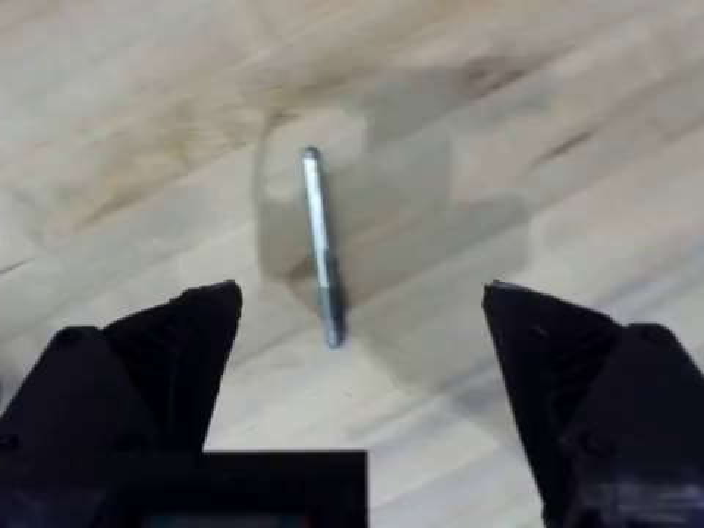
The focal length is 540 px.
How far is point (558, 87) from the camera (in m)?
0.379
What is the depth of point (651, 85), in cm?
38.2
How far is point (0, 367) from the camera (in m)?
0.383
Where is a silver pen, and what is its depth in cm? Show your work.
Pixel: (324, 257)
Edges: (312, 146), (336, 346)
Size in the image = sqrt((336 - 312)^2 + (346 - 146)^2) = 201 px
True size ≈ 14.2 cm
Distance from the camera = focal length * true size / size in the image = 540 * 14.2 / 201 = 38.1 cm
